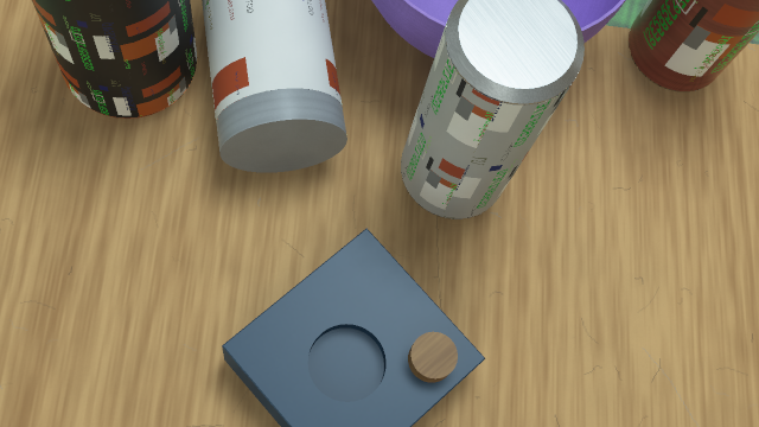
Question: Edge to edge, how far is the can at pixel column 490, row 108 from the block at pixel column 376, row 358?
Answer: approximately 3.5 cm

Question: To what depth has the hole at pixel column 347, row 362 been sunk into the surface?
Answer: approximately 0.7 cm

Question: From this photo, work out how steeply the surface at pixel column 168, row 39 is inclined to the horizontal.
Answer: approximately 90°

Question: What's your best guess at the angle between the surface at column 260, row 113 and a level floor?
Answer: approximately 21°

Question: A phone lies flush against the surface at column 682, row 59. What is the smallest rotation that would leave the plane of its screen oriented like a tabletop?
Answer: approximately 90°

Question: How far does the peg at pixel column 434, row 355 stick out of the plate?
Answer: approximately 0.9 cm

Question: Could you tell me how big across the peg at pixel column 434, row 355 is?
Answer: approximately 2.0 cm

